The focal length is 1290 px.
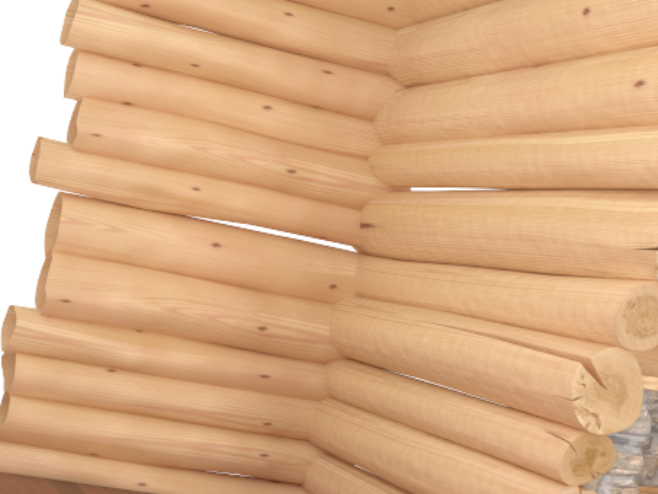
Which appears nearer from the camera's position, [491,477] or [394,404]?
[491,477]

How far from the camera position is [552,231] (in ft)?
23.8

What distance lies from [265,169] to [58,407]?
2223 millimetres

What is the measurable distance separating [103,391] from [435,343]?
2.44 meters

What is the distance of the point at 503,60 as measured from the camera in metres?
8.20

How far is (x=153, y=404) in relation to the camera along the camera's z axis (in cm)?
901

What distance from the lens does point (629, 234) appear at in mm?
6672

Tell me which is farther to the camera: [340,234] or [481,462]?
[340,234]

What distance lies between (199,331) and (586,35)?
135 inches

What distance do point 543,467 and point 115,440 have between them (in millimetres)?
3334

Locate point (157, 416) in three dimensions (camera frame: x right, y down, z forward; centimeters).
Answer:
(-122, 121, 910)

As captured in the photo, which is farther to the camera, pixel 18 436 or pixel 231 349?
pixel 231 349

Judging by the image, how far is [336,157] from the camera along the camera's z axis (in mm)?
9493

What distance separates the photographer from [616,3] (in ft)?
23.1

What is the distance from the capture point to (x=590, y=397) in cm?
669

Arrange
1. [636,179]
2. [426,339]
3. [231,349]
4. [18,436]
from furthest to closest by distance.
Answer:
[231,349] > [18,436] > [426,339] > [636,179]

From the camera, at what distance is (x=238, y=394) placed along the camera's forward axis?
9.29m

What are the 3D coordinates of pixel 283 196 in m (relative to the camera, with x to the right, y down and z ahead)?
(-0.33, -0.36, 9.38)

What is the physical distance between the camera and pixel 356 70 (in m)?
9.46

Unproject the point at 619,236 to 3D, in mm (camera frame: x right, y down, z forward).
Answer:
(1471, -53, 6747)

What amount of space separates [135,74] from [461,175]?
234cm

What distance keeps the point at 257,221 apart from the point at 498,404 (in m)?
2.55

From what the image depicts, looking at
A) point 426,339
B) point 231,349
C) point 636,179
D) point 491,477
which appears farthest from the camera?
point 231,349
